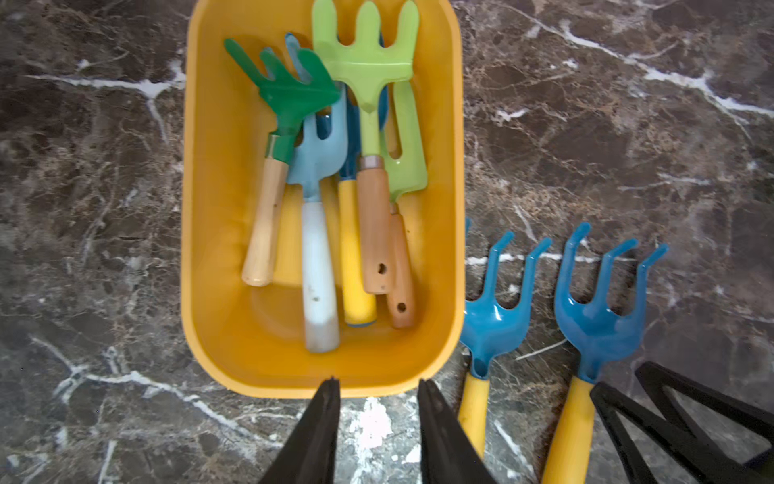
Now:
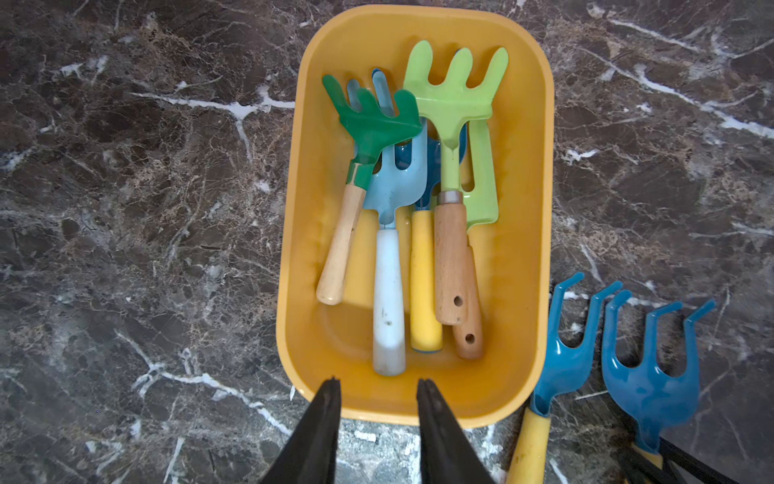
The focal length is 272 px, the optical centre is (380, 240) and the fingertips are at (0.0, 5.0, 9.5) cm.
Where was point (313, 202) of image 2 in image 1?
[229, 180]
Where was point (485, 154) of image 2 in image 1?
[410, 118]
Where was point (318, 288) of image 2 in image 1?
[243, 271]
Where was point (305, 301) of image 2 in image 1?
[230, 286]
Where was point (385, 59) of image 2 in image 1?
[299, 22]
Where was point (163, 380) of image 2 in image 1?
[88, 382]
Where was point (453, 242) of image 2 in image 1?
[374, 208]
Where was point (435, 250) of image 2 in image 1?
[359, 219]
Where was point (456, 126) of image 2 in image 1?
[376, 89]
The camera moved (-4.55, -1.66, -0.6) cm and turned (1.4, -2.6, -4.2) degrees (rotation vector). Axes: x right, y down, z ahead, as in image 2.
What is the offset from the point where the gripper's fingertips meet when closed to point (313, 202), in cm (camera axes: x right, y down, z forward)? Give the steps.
Same point in image 1: (229, 180)
Lens distortion: small
Without the rotation = (229, 180) rotated by (-1.4, 2.6, 4.2) degrees = (250, 178)
Parallax in x = 250 - 313 = -63 px
Pixels from centre = 250 - 380 = -130 px
Depth = (focal length × move right - pixels from centre × move ahead) / parallax = (272 × (-4.55) - (-130) × (-0.6)) / (-63) = (-1237.6 - 78) / (-63) = -1315.6 / (-63) = 20.9 cm
Right of the camera = (x - centre x) × depth / focal length = (313 - 380) × 20.9 / 272 = -5.1 cm
Down from the camera = (y - centre y) × depth / focal length = (202 - 240) × 20.9 / 272 = -2.9 cm
From the fingertips = (right, down, depth) - fingertips = (-5.1, -2.9, 20.9) - (0.0, 5.0, 9.5) = (-5.1, -7.9, 11.4) cm
Between the fingers? no
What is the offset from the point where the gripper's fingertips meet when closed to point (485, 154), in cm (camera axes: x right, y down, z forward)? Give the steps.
Same point in image 1: (410, 118)
Lens distortion: small
Without the rotation = (410, 118) rotated by (-1.4, 2.6, 4.2) degrees = (431, 128)
Parallax in x = 431 - 485 = -54 px
Pixels from centre = 431 - 380 = 51 px
Depth = (focal length × move right - pixels from centre × move ahead) / parallax = (272 × (-4.55) - 51 × (-0.6)) / (-54) = (-1237.6 - (-30.6)) / (-54) = -1207 / (-54) = 22.4 cm
Right of the camera ≈ 8.7 cm
Down from the camera ≈ -6.6 cm
From the fingertips = (right, down, depth) - fingertips = (8.7, -6.6, 22.4) - (0.0, 5.0, 9.5) = (8.7, -11.6, 12.9) cm
Between the fingers? no
